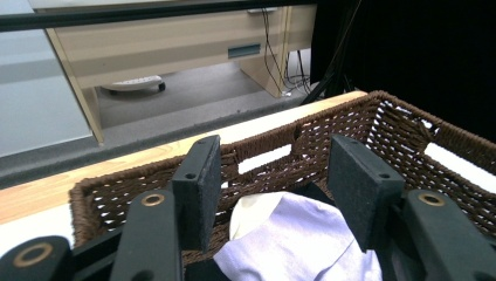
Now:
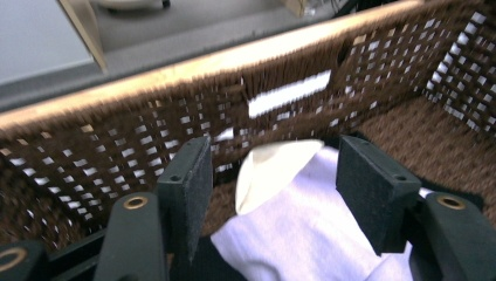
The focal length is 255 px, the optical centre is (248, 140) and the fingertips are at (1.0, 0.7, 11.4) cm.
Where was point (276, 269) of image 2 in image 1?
[258, 274]
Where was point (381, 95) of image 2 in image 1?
[330, 159]
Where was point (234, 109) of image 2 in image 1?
[229, 168]
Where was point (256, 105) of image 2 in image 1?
[243, 166]
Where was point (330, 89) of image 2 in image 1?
[292, 155]
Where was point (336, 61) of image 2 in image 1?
[293, 138]
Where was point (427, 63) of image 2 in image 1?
[359, 137]
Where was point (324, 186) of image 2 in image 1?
[290, 220]
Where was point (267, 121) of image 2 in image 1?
[250, 177]
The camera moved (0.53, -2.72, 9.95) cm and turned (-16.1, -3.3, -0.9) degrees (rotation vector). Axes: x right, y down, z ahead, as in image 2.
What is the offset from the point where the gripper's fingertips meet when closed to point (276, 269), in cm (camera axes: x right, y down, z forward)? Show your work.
Same point in image 1: (258, 274)
Lens distortion: small
Without the rotation = (258, 274) rotated by (16.1, 3.3, 0.9) degrees = (270, 193)
Parallax in y = 193 - 269 = -76 px
Pixels from centre = 193 - 140 = 53 px
Depth = (focal length * move down - pixels from centre * move ahead) / parallax = (255 * (-2.72) - 53 * 9.95) / (-76) = (-693.6 - 527.35) / (-76) = -1220.95 / (-76) = 16.1 cm
Right of the camera = (x - centre x) * depth / focal length = (276 - 248) * 16.1 / 255 = 1.8 cm
Down from the camera = (y - centre y) * depth / focal length = (269 - 140) * 16.1 / 255 = 8.1 cm
Offset = (right, down, depth) - fingertips = (1.8, 8.1, 16.1) - (1.0, 0.7, 11.4) = (0.8, 7.4, 4.7) cm
If I closed now, would that point be between the fingertips? no
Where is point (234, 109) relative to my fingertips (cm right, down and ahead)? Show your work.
Same point in image 1: (229, 168)
Lens distortion: small, but the point shifts too little to triangulate reliably
Depth: about 18.2 cm
Right of the camera = (x - centre x) * depth / focal length = (234 - 248) * 18.2 / 255 = -1.0 cm
Down from the camera = (y - centre y) * depth / focal length = (109 - 140) * 18.2 / 255 = -2.2 cm
Offset = (right, down, depth) - fingertips = (-1.0, -2.2, 18.2) - (1.0, 0.7, 11.4) = (-2.0, -2.9, 6.8) cm
If I closed now, would that point be between the fingertips? no
